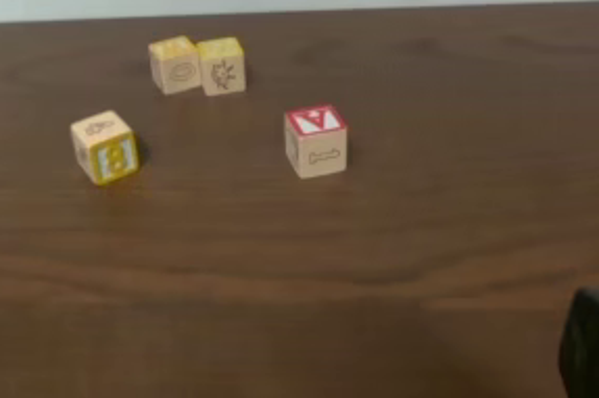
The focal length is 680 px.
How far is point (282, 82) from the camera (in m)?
0.49
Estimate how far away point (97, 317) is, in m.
0.32
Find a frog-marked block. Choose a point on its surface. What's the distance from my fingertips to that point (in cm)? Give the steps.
Where the fingertips would meet: pixel (211, 351), depth ≈ 9.5 cm
Frog-marked block: pixel (101, 134), depth ≈ 39.7 cm
Ahead = object depth − fingertip depth = 39.7 − 9.5 = 30.2 cm
Right of the fingertips ≈ -6.5 cm
Down from the fingertips ≈ -1.7 cm
Distance = √(ahead² + right² + down²) = √(30.2² + (-6.5)² + (-1.7)²) = 30.9 cm
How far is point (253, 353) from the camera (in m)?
0.30
